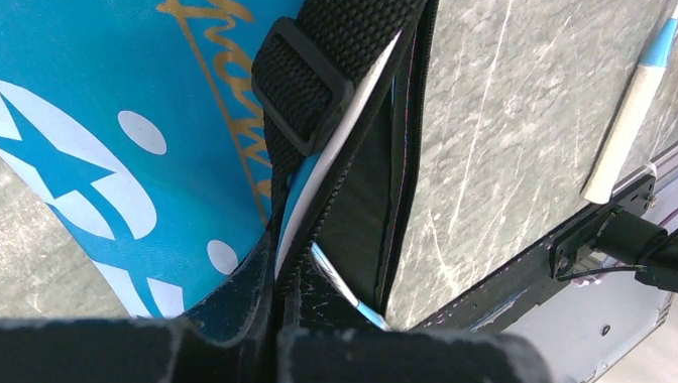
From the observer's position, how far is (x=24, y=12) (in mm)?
176

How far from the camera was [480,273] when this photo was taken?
51.7cm

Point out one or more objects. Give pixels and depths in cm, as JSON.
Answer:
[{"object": "bag", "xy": [82, 98], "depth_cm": 20.0}]

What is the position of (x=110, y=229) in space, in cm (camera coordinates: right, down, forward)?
(-13.0, 2.1, 23.7)

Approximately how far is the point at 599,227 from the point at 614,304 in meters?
0.30

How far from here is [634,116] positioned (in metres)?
0.50

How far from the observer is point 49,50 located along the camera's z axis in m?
0.19

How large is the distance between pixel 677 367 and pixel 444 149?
996 millimetres

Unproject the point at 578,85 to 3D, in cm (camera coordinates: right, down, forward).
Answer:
(24.2, -10.8, 45.7)

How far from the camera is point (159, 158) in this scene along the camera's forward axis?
22.3 centimetres

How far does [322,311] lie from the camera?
82 millimetres

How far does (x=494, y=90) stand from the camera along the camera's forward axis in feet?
1.29

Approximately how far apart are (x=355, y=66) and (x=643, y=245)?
598mm

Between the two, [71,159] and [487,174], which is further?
[487,174]

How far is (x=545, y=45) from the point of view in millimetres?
404

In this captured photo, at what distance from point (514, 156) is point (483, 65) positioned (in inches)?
4.70

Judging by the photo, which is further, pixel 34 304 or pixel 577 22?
pixel 577 22

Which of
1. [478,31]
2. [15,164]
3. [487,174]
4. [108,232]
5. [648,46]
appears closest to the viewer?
[15,164]
